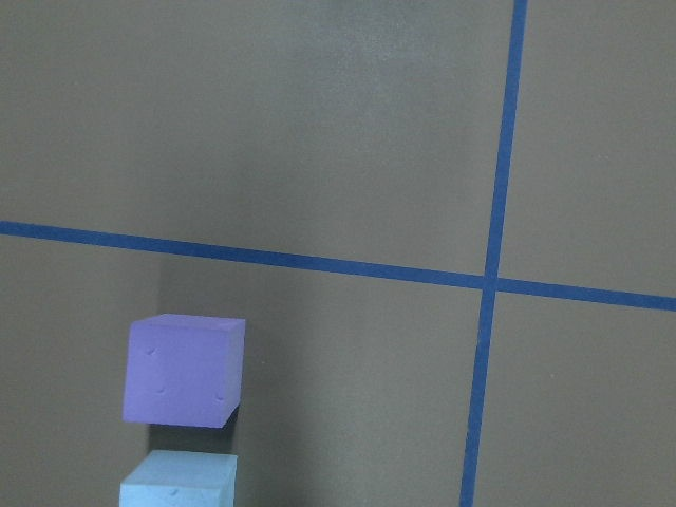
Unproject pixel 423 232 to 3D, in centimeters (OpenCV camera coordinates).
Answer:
(6.3, -1.4, 36.0)

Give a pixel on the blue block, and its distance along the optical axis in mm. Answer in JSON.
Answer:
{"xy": [177, 484], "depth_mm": 304}

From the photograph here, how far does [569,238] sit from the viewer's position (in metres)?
0.362

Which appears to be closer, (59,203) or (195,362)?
(195,362)

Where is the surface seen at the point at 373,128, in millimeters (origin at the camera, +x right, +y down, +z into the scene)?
(26, -91, 361)

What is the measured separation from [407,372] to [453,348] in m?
0.039

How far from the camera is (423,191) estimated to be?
360 millimetres

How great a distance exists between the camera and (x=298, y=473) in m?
0.354

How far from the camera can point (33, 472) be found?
1.148 feet

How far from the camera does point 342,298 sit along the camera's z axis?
14.07 inches

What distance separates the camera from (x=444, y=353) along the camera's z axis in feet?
1.175

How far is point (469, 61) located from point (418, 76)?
4.0cm

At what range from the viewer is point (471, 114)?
0.362m

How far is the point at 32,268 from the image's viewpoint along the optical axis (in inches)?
13.90

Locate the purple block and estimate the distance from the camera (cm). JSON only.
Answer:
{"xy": [182, 370], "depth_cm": 29.6}

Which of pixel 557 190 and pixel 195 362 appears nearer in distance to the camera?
pixel 195 362

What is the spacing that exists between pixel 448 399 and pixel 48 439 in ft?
0.957

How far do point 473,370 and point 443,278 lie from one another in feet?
0.233
